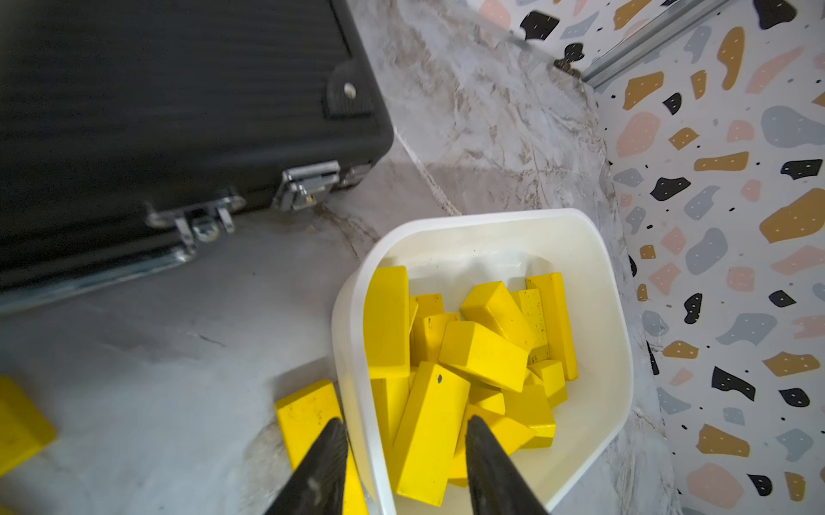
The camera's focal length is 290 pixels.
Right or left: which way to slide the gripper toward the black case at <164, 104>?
left
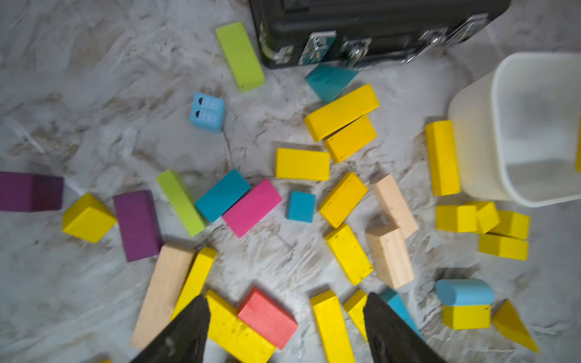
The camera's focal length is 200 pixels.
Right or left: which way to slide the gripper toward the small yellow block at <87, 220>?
left
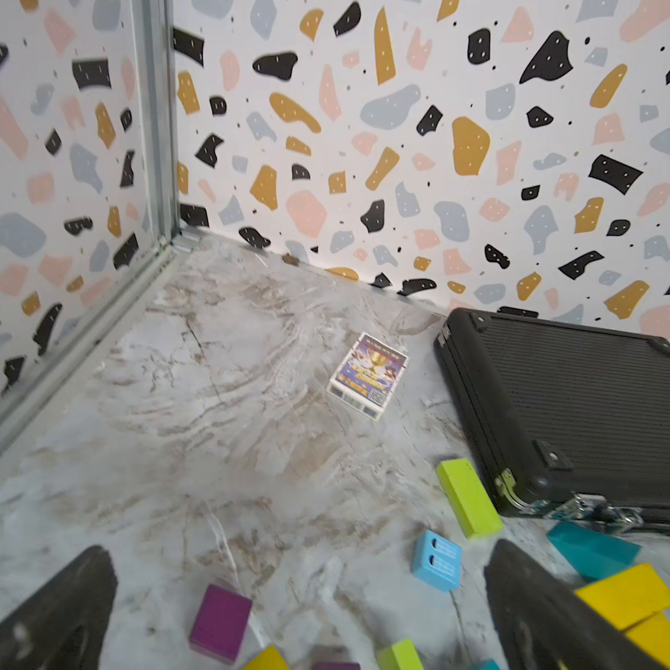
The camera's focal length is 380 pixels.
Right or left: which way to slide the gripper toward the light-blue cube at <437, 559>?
right
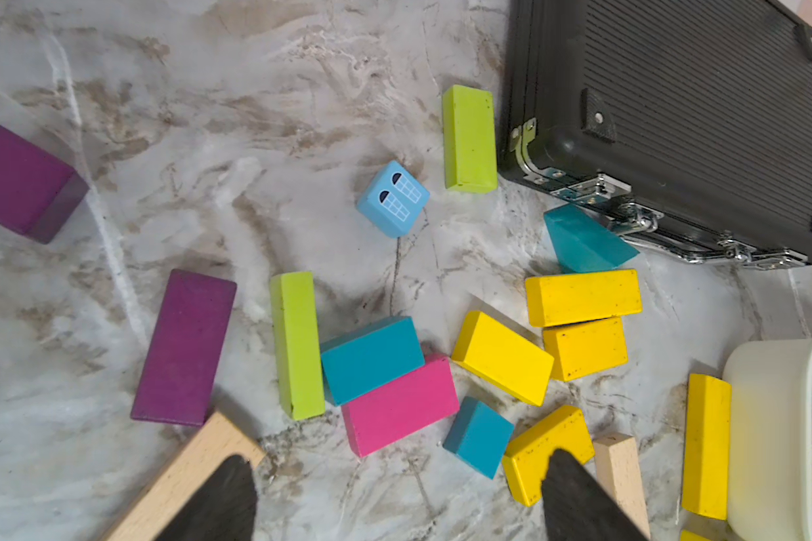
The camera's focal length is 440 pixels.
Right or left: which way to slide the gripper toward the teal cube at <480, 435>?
right
